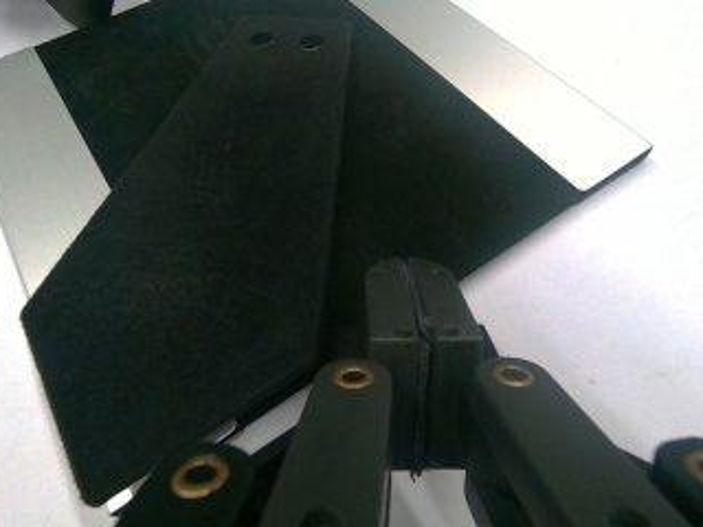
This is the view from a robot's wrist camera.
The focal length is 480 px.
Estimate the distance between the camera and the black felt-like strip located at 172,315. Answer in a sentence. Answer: Relative to the camera, the black felt-like strip located at 172,315 sits at a depth of 9.5cm.
